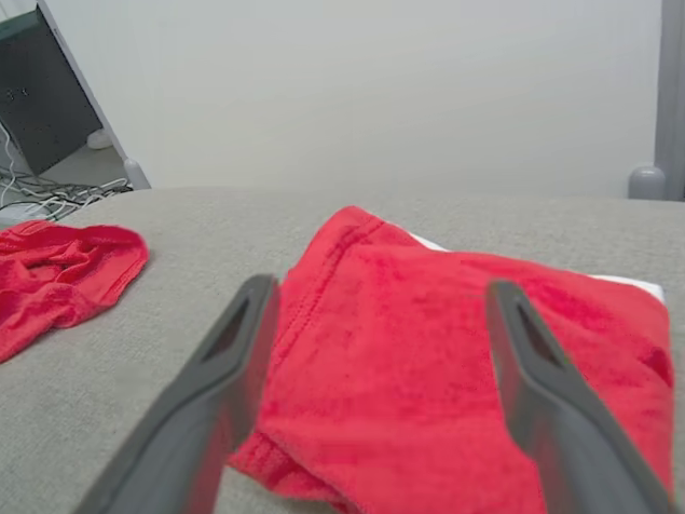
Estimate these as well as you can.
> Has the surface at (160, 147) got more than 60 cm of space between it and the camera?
yep
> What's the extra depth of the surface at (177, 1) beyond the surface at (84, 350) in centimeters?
46.8 cm
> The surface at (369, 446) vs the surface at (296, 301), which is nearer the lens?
the surface at (369, 446)
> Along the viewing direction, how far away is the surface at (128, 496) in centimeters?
6.4 cm
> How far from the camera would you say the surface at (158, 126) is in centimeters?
102.4 cm
